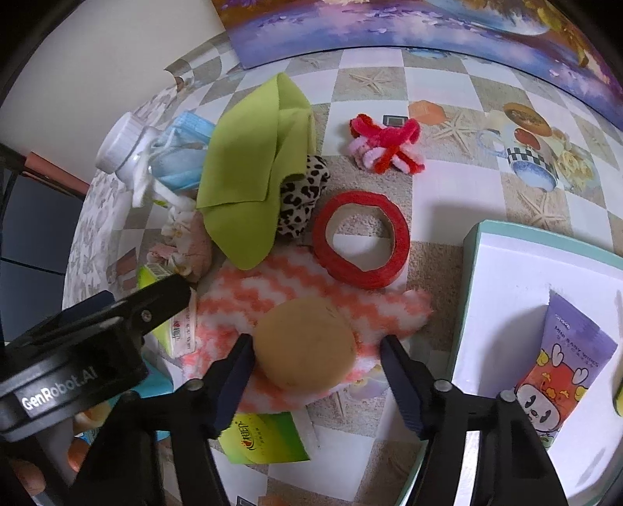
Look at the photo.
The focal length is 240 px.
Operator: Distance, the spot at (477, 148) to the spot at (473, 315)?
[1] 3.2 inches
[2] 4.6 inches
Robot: 2
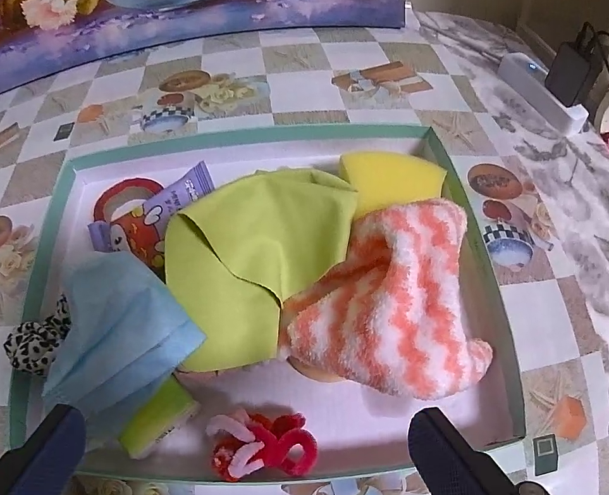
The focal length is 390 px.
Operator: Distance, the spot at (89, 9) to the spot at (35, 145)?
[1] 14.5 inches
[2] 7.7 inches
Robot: 2
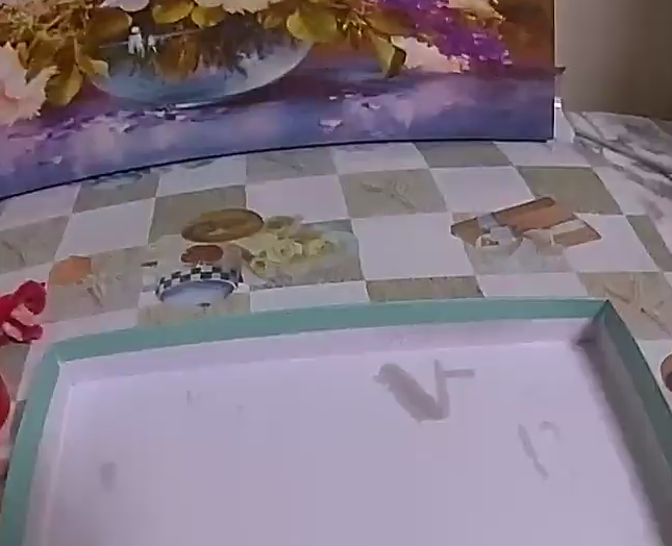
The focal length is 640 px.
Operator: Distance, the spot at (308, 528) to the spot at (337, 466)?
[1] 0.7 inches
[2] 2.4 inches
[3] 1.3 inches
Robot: 3
